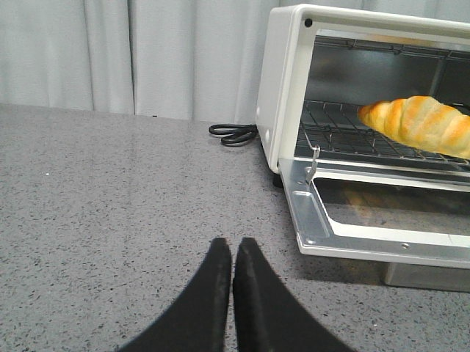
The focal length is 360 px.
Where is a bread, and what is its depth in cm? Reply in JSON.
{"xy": [420, 122], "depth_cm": 37.6}
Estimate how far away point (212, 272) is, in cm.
8.8
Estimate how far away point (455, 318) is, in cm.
26.6
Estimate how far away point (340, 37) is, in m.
0.370
